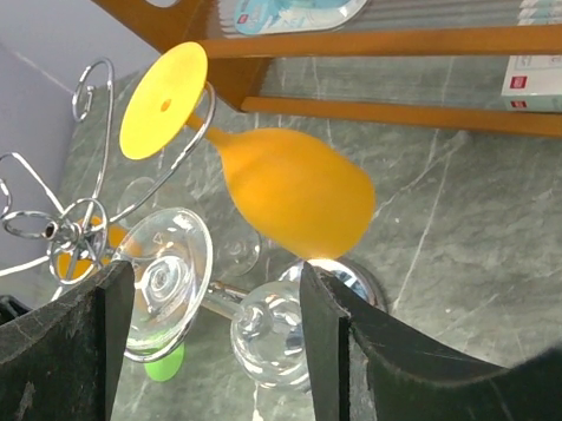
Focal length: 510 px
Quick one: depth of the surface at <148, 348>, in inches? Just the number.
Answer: 9
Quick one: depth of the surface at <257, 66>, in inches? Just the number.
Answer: 29
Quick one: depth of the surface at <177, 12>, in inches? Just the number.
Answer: 24
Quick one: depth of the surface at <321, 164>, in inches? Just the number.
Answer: 13
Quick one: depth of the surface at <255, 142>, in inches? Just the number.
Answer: 13
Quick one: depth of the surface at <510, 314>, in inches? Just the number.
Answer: 18
